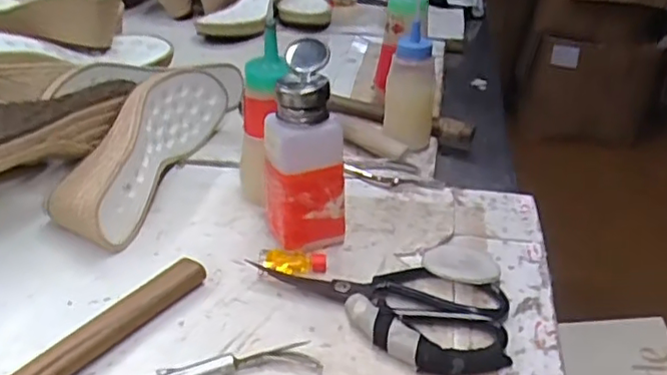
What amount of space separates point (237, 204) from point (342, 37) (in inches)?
18.62

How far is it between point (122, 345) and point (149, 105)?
0.250 m

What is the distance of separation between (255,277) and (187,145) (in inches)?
8.47

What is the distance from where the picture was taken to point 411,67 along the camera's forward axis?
2.050 feet

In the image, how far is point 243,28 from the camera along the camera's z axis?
33.67 inches

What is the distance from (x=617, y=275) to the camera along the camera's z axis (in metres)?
1.847

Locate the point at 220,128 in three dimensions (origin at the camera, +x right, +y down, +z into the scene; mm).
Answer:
(-124, -65, 700)

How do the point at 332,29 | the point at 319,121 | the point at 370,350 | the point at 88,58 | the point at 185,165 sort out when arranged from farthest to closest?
the point at 332,29 > the point at 88,58 > the point at 185,165 > the point at 319,121 > the point at 370,350

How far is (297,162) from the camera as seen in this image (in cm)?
47.7

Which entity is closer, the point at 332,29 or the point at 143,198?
the point at 143,198

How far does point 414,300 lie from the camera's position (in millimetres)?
461

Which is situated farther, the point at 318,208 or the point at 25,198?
the point at 25,198

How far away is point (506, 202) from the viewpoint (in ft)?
1.909

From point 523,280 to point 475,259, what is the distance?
0.130 feet

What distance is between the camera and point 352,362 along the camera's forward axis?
417 millimetres

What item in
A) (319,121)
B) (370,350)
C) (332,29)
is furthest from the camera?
(332,29)

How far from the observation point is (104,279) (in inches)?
19.05

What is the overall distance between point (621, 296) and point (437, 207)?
5.069 ft

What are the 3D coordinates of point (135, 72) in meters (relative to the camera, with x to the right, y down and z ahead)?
(-0.200, -0.116, 0.642)

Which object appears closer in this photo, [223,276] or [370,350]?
[370,350]

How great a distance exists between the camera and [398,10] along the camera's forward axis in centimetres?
72.6

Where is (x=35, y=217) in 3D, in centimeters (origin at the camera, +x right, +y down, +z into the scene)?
(-25.6, 2.5, 54.5)

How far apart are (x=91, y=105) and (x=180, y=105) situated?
0.101m
